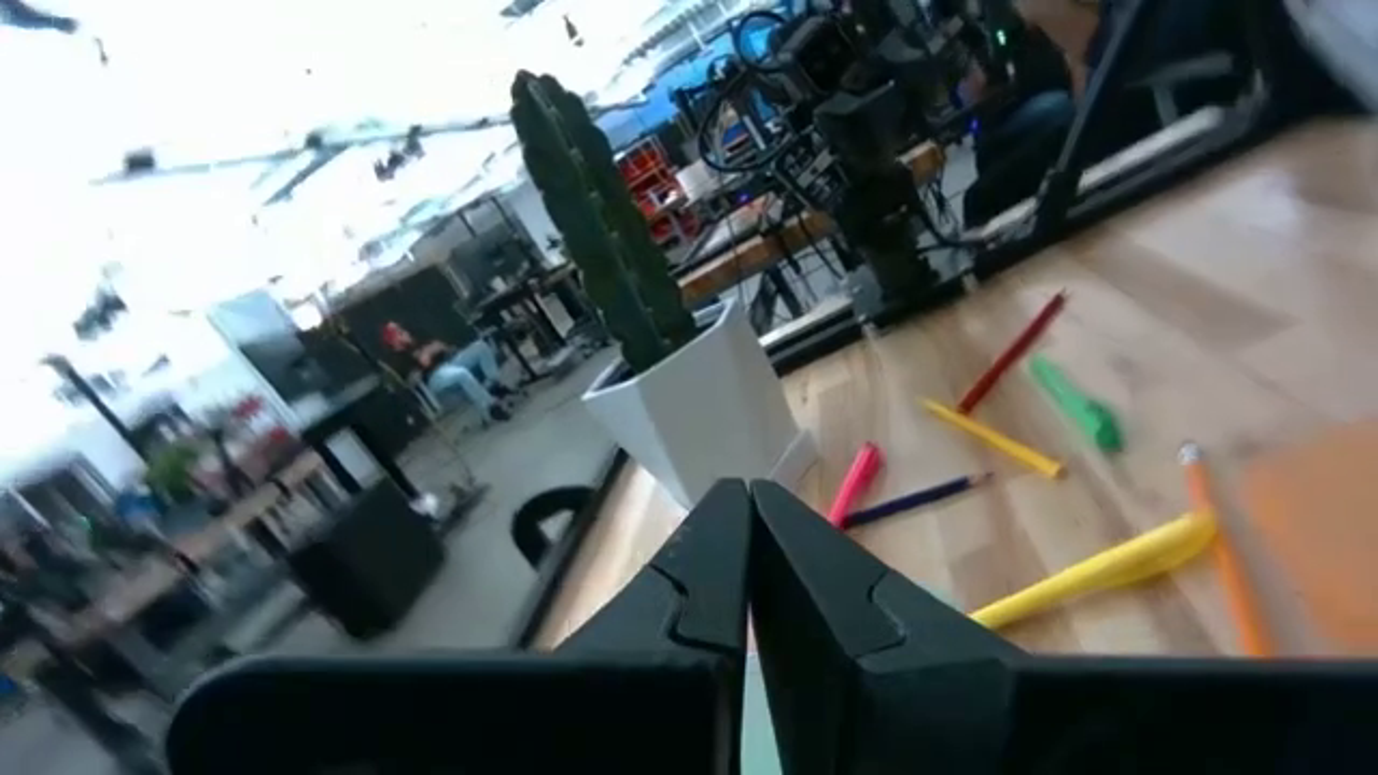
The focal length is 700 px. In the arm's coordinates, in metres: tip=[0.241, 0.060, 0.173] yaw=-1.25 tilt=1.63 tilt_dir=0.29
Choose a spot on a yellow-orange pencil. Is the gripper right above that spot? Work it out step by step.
Yellow-orange pencil: pixel (982, 431)
Spot straight below the gripper: below the image
Offset right in the image: about 0.102 m
Offset up in the image: about 0.333 m
Image right, in the arm's axes = (cos(yaw), sin(yaw)) = (cos(-1.25), sin(-1.25)) = (0.315, -0.949)
Image up, in the arm's axes = (-sin(yaw), cos(yaw)) = (0.949, 0.315)
Move = offset right * image right + offset up * image up = 0.102 * (0.315, -0.949) + 0.333 * (0.949, 0.315) = (0.348, 0.008) m
New position = tip + move = (0.241, 0.060) + (0.348, 0.008) = (0.589, 0.068) m
Length of the move = sqrt(0.348^2 + 0.008^2) = 0.348 m
Lined up (within 0.02 m)? 0.348 >= 0.02, so no
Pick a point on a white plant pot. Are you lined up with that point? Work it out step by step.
White plant pot: pixel (696, 416)
Spot straight below the gripper: below the image
Offset right in the image: about -0.066 m
Offset up in the image: about 0.395 m
Image right, in the arm's axes = (cos(yaw), sin(yaw)) = (cos(-1.25), sin(-1.25)) = (0.315, -0.949)
Image up, in the arm's axes = (-sin(yaw), cos(yaw)) = (0.949, 0.315)
Move = offset right * image right + offset up * image up = -0.066 * (0.315, -0.949) + 0.395 * (0.949, 0.315) = (0.354, 0.187) m
New position = tip + move = (0.241, 0.060) + (0.354, 0.187) = (0.595, 0.247) m
Length of the move = sqrt(0.354^2 + 0.187^2) = 0.400 m
Lined up (within 0.02 m)? 0.400 >= 0.02, so no
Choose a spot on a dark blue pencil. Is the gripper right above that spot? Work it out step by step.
Dark blue pencil: pixel (963, 483)
Spot straight below the gripper: below the image
Offset right in the image: about 0.071 m
Offset up in the image: about 0.292 m
Image right, in the arm's axes = (cos(yaw), sin(yaw)) = (cos(-1.25), sin(-1.25)) = (0.315, -0.949)
Image up, in the arm's axes = (-sin(yaw), cos(yaw)) = (0.949, 0.315)
Move = offset right * image right + offset up * image up = 0.071 * (0.315, -0.949) + 0.292 * (0.949, 0.315) = (0.299, 0.025) m
New position = tip + move = (0.241, 0.060) + (0.299, 0.025) = (0.540, 0.085) m
Length of the move = sqrt(0.299^2 + 0.025^2) = 0.300 m
Lined up (within 0.02 m)? 0.300 >= 0.02, so no
